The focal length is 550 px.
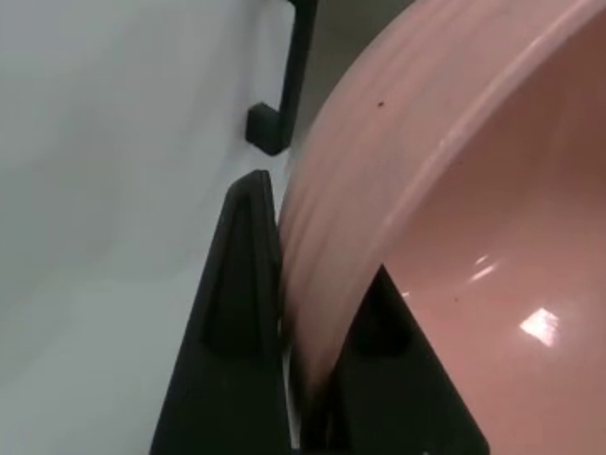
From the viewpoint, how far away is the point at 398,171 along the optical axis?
7.1cm

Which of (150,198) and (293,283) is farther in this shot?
(150,198)

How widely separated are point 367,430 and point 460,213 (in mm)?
96

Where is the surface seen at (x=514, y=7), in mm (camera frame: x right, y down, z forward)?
(27, -28, 73)

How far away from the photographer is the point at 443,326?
16.1 cm

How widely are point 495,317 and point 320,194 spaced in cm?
10.1

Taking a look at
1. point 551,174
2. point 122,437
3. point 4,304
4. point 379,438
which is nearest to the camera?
point 379,438

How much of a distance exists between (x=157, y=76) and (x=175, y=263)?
0.442ft

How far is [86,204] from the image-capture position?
0.757ft

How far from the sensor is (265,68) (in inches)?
10.98

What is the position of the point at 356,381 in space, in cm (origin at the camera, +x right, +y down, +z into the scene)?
(0.7, 2.0, 7.4)

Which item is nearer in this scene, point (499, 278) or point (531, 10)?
point (531, 10)

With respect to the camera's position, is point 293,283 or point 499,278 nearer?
point 293,283

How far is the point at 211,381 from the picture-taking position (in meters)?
0.071

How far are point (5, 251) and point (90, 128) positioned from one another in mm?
60

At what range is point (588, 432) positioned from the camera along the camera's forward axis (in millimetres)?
159

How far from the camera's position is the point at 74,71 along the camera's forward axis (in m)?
0.186

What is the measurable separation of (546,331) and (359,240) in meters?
0.117

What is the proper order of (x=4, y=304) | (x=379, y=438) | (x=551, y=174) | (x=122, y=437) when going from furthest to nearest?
(x=122, y=437) → (x=4, y=304) → (x=551, y=174) → (x=379, y=438)

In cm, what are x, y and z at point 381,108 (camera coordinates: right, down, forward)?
(1.1, -1.7, 8.0)

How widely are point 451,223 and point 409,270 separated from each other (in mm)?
17

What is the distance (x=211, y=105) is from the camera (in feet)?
0.856

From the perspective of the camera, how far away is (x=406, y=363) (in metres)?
0.077
